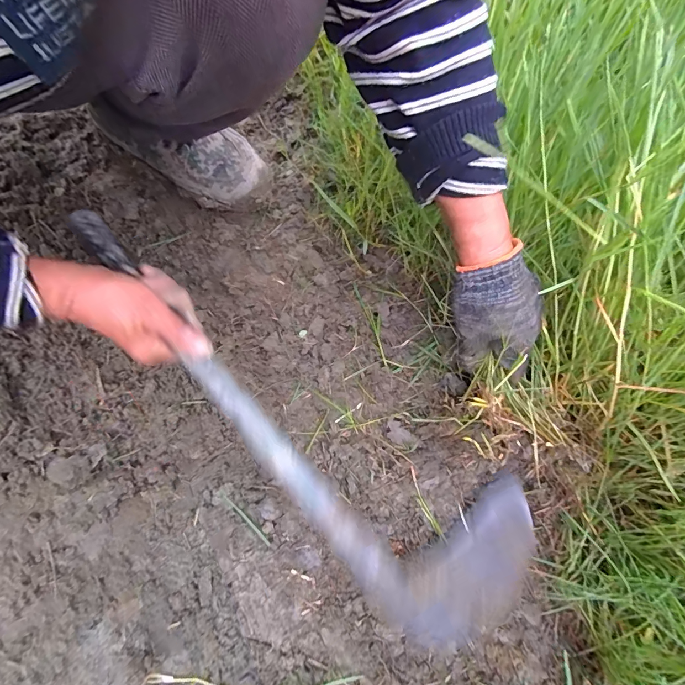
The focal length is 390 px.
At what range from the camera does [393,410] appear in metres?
0.407

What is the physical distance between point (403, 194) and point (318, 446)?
0.280 m

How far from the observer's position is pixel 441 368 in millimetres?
407

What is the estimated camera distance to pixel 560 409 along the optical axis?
1.156ft

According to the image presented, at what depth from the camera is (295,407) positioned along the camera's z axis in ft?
1.351

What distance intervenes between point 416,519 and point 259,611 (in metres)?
0.158

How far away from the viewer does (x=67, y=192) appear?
498 mm

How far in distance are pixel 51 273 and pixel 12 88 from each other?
0.482 feet

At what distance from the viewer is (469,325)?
333 mm

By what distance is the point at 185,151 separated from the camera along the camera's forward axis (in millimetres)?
447

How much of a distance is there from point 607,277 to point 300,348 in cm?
29.9

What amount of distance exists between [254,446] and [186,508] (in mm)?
123

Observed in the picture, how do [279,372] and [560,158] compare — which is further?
[279,372]

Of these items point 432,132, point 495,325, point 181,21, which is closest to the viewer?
point 181,21

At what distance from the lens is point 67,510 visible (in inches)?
15.09

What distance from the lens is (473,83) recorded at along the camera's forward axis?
26.4 centimetres

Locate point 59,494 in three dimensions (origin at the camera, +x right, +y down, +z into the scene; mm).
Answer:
(-286, 154, 395)

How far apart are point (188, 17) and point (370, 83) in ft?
0.445

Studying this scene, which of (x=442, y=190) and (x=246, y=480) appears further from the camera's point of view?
(x=246, y=480)

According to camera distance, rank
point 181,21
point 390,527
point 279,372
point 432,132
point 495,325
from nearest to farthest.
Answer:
point 181,21
point 432,132
point 495,325
point 390,527
point 279,372

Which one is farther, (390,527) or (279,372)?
(279,372)

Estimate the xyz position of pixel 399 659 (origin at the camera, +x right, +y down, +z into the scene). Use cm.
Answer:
(4.7, 26.5, 32.7)

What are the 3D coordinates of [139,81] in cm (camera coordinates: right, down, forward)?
(-11.1, -14.3, 21.4)
